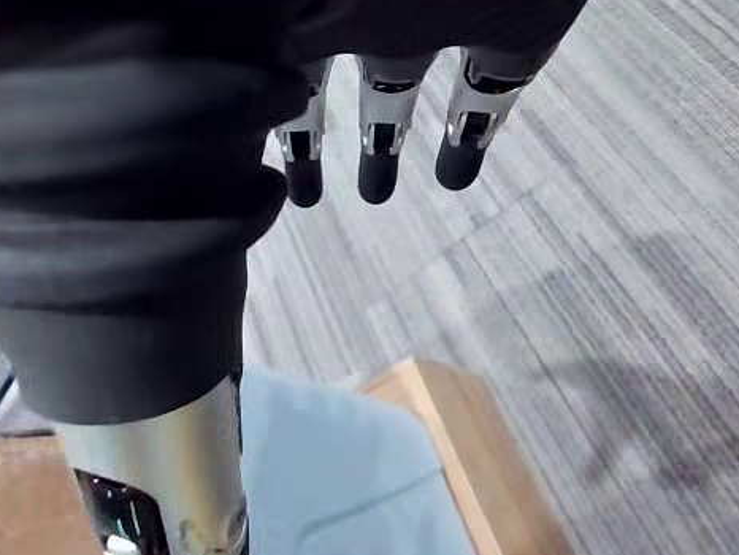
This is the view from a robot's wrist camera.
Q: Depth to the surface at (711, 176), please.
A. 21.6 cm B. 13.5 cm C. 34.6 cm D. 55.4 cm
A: D.
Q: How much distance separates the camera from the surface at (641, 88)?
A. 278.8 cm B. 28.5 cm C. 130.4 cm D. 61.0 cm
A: D.
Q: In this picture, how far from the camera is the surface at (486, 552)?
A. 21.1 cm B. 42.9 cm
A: B.
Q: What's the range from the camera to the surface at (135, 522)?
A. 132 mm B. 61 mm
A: B.
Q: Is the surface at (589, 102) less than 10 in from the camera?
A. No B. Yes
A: A.
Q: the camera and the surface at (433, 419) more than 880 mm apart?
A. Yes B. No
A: B.
